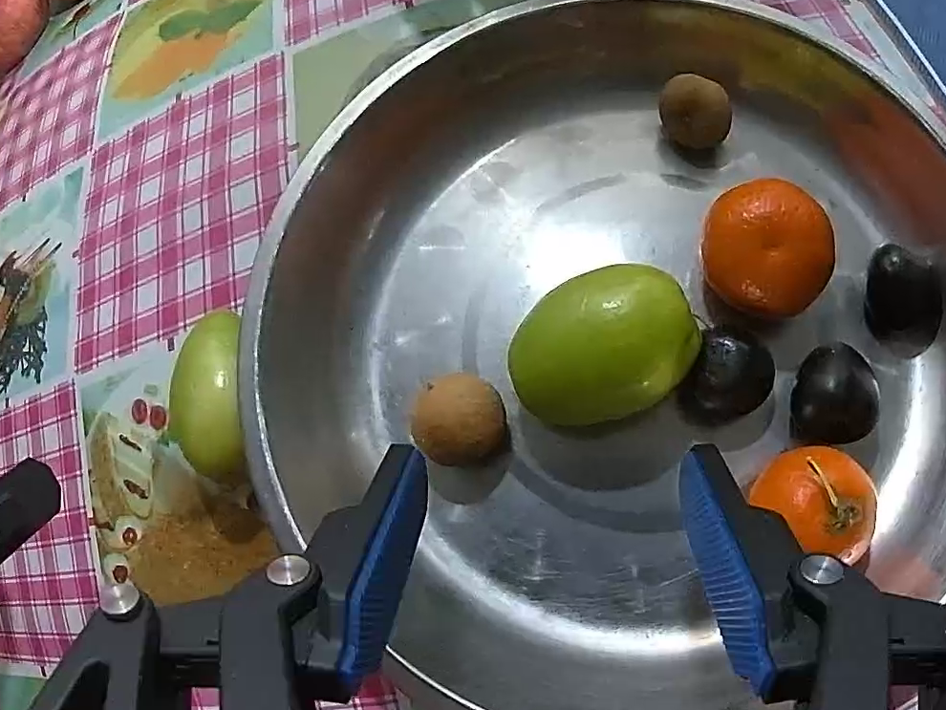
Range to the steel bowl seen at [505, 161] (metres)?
Approximately 0.199m.
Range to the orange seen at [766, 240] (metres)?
Approximately 0.148m.
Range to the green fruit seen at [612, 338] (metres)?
Approximately 0.139m.
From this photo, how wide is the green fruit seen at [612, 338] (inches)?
About 1.9in, judging by the image.
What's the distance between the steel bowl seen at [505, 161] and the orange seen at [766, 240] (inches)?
Just about 3.7in.
